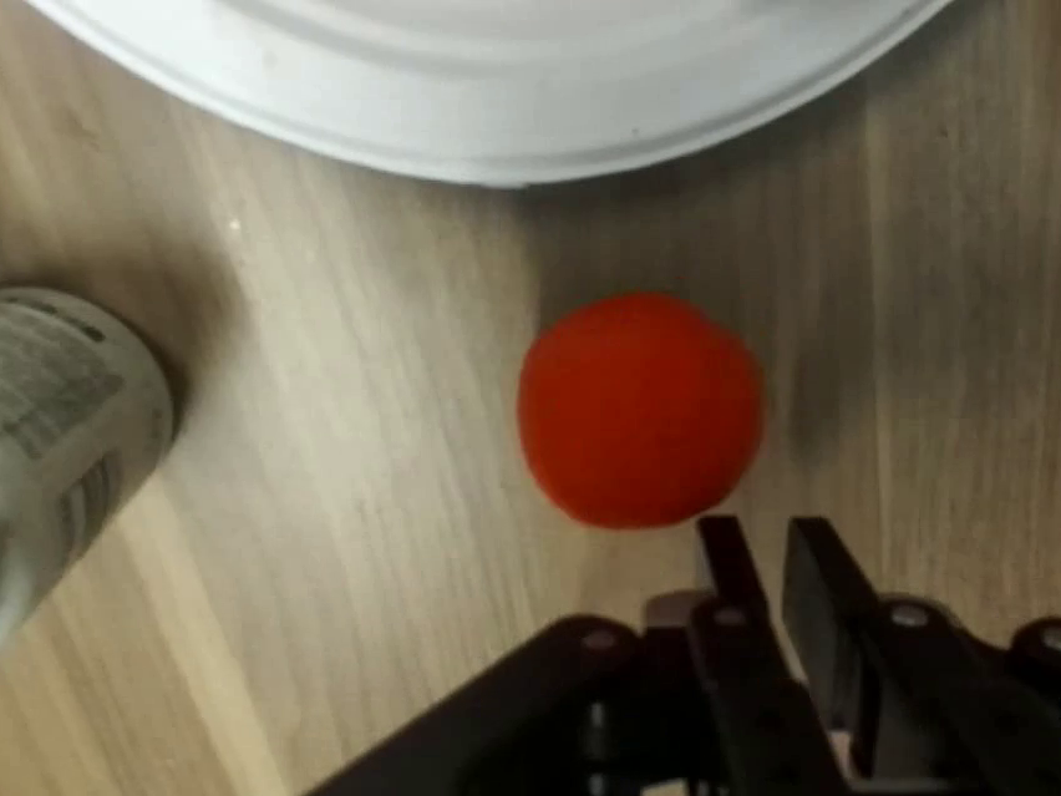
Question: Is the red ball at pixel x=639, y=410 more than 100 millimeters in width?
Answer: no

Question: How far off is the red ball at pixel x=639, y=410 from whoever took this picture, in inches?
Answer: roughly 5.7 inches

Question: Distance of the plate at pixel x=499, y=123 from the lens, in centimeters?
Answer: roughly 15.0 centimeters

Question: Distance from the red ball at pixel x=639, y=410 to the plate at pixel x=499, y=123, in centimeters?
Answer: roughly 5.3 centimeters

